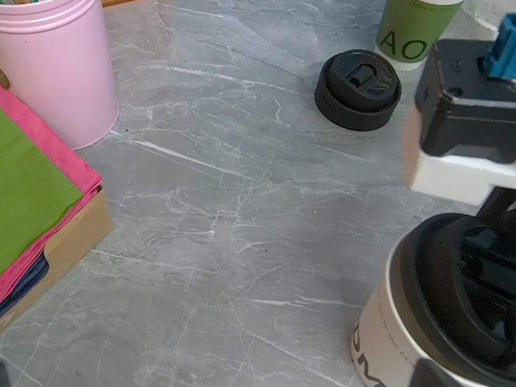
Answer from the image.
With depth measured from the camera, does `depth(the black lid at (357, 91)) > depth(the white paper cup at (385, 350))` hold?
Yes

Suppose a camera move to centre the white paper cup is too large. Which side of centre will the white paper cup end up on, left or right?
Left

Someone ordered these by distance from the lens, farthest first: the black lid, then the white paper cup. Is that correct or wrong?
Correct

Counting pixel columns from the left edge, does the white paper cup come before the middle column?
No

